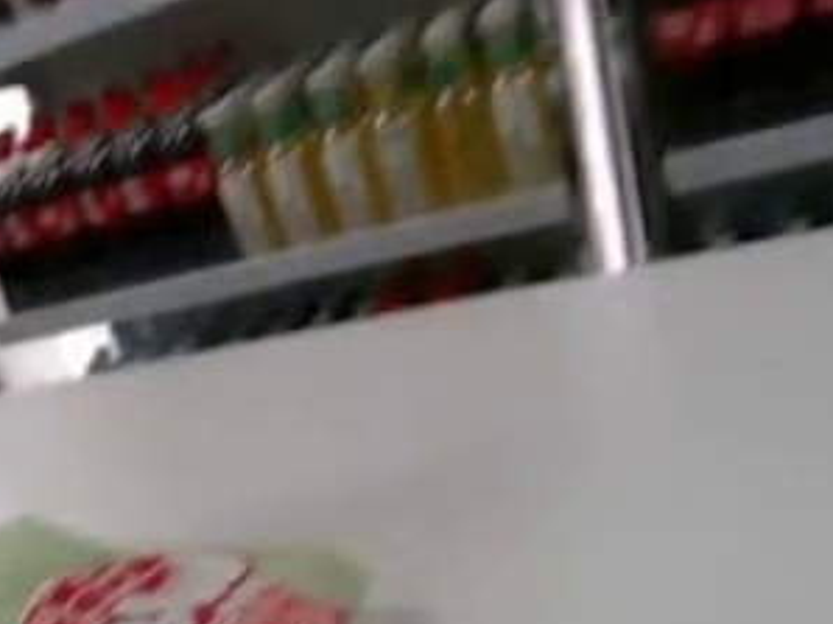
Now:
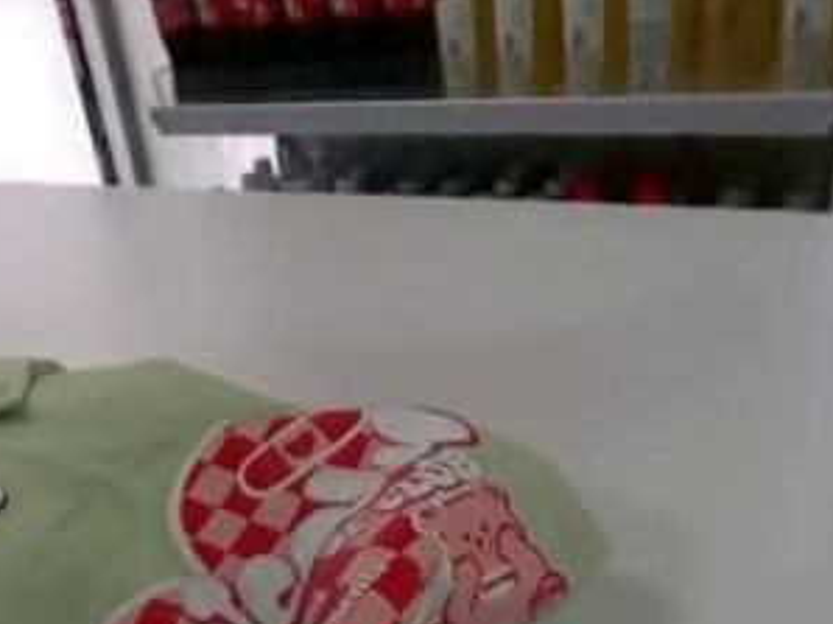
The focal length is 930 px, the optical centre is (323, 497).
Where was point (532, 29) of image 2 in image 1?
[304, 188]
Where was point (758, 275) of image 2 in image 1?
[507, 343]
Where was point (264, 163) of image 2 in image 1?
[102, 350]
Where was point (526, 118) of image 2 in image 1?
[320, 260]
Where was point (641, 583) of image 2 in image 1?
[452, 593]
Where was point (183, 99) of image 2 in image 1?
[15, 312]
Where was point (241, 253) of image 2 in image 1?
[91, 428]
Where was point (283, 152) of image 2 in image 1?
[118, 337]
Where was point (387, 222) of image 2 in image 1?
[209, 373]
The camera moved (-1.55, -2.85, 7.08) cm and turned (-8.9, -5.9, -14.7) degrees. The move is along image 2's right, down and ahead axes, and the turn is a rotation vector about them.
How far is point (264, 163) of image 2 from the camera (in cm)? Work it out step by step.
Match in image 1: (102, 350)
Lens distortion: small
Without the rotation = (102, 350) rotated by (8.9, 5.9, 14.7) degrees = (257, 161)
Disparity in x = 257 - 264 = -7 px, too small to triangulate
Depth by eye ~ 151.1 cm
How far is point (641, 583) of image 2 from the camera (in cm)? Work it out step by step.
Match in image 1: (452, 593)
Lens distortion: small
Without the rotation = (452, 593) rotated by (8.9, 5.9, 14.7) degrees = (539, 492)
Disparity in x = 539 - 641 = -102 px
Pixels from centre = 539 - 323 = 216 px
Depth = (focal length * move right - pixels from centre * move ahead) / disparity = (930 * (-1.55) - 216 * 7.08) / (-102) = (-1441.5 - 1529.28) / (-102) = -2970.78 / (-102) = 29.1 cm
